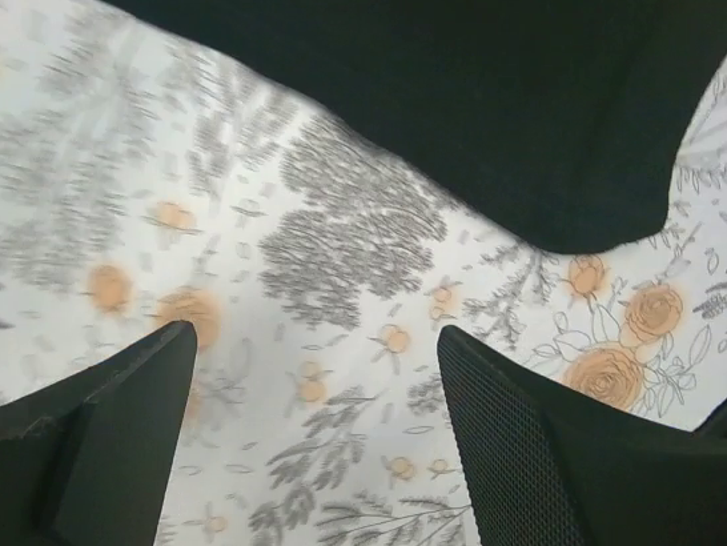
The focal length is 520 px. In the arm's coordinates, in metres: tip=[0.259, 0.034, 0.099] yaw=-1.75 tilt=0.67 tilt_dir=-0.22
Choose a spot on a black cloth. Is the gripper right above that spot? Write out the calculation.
Black cloth: pixel (535, 79)
Spot straight below the gripper: (309, 271)
Offset right in the picture: about 0.096 m
Offset up in the picture: about 0.083 m
Picture right, in the arm's axes = (cos(yaw), sin(yaw)) = (cos(-1.75), sin(-1.75)) = (-0.178, -0.984)
Picture up, in the arm's axes = (-sin(yaw), cos(yaw)) = (0.984, -0.178)
Move = offset right * picture right + offset up * picture up = 0.096 * (-0.178, -0.984) + 0.083 * (0.984, -0.178) = (0.065, -0.109) m
Goal = tip + move = (0.259, 0.034) + (0.065, -0.109) = (0.324, -0.075) m
Length of the move = sqrt(0.065^2 + (-0.109)^2) = 0.127 m
Lined up (within 0.02 m)? 0.127 >= 0.02, so no
